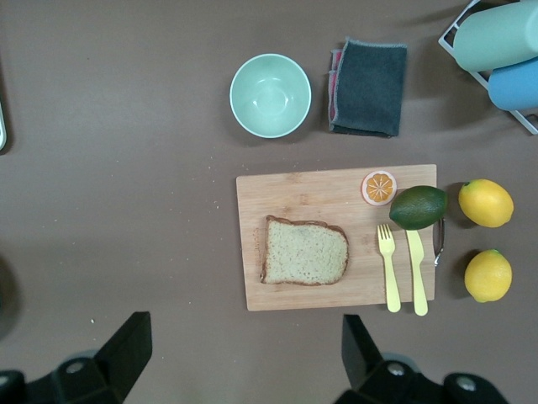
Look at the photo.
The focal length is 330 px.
What's the planar correction from the current tool axis to the thin orange slice, in mm?
=> It needs 191 mm to the right and 43 mm up.
What's the planar correction from the current tool axis to the cutting board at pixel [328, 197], in mm?
=> It needs 109 mm to the right and 26 mm up.
How far must the end effector move forward until its tips are level with the bread, in mm?
=> Around 370 mm to go.
Does the yellow plastic fork appear on the right-hand side relative to the gripper?
=> yes
Which way should the end effector shift to line up with the bread, left or right?
=> Right, no doubt.
How far must the jaws travel forward to reach the level of the thin orange slice, in mm?
=> Estimated 374 mm.
